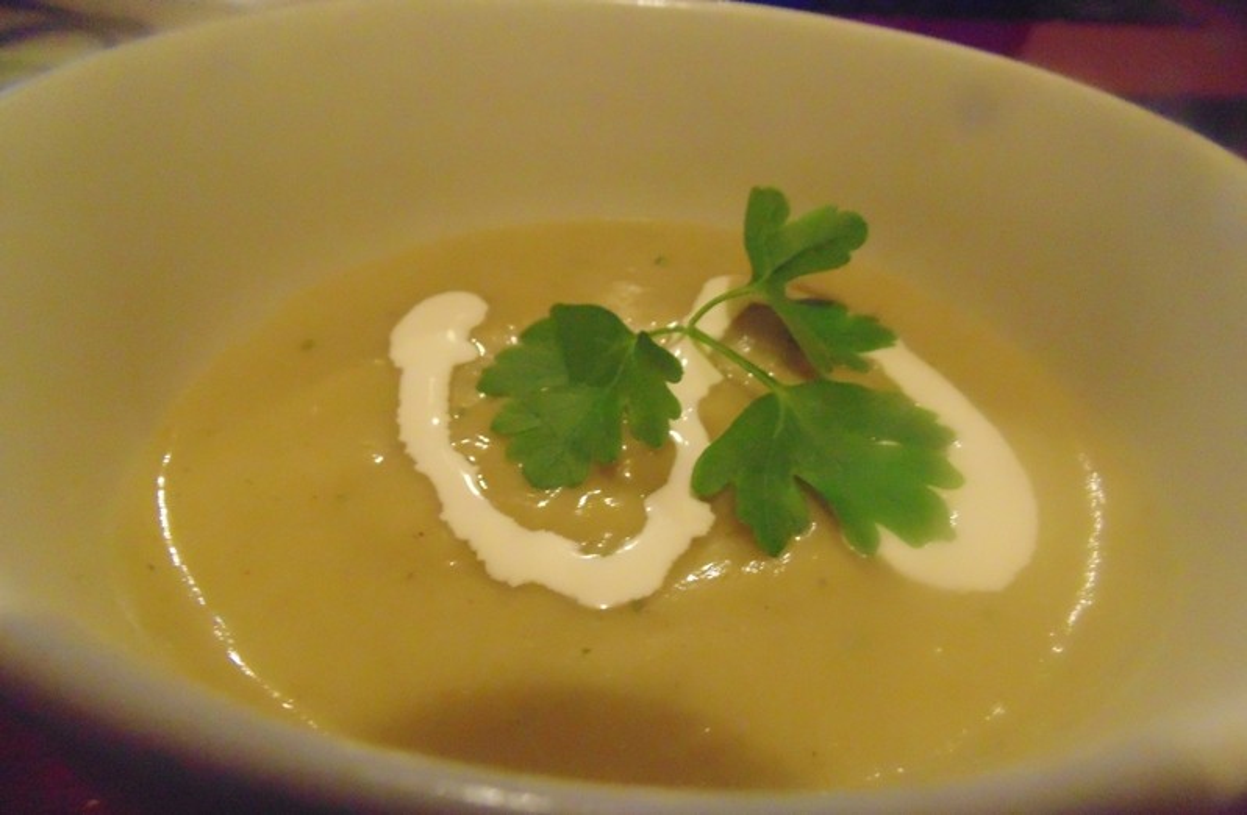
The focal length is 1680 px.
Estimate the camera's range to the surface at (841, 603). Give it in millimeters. Approximately 170 mm
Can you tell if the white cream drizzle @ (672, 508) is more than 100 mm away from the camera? Yes
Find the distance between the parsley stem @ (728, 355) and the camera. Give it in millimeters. Approximately 186 mm
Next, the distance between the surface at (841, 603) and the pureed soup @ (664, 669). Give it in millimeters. Approximately 20 mm
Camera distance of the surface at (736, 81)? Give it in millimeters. Approximately 210 mm
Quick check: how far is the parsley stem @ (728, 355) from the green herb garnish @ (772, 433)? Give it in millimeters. Approximately 15 mm
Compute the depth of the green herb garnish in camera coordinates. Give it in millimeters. Approximately 174 mm
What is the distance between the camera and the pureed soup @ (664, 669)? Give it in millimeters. Approximately 164 mm
